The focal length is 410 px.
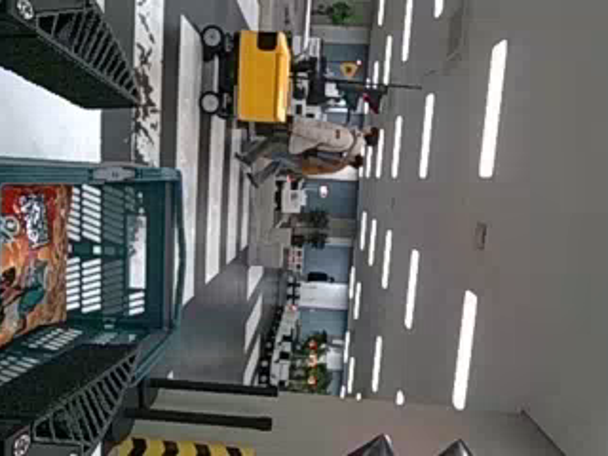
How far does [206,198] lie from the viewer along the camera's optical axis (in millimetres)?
3874

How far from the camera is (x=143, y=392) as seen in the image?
2.610 m

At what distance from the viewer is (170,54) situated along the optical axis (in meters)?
2.747

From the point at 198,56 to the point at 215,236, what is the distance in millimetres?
1820

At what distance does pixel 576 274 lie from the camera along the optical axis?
2.585 m

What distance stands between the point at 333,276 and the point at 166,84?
11.719m

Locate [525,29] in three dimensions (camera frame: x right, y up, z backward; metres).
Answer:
(1.873, 1.685, -3.495)

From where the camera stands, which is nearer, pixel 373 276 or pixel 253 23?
pixel 253 23

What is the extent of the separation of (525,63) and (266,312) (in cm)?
780.3

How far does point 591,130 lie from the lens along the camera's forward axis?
254.3 cm

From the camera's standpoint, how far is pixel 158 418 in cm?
234.0

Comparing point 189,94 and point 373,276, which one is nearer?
point 189,94

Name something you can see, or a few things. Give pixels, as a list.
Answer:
- crate (71, 173)

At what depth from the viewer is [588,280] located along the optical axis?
8.129 ft

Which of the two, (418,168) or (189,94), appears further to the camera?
(418,168)

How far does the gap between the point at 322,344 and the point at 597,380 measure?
9242 mm

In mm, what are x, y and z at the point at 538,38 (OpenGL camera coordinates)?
(1846, 1491, -3251)

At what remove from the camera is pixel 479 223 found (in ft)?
13.472
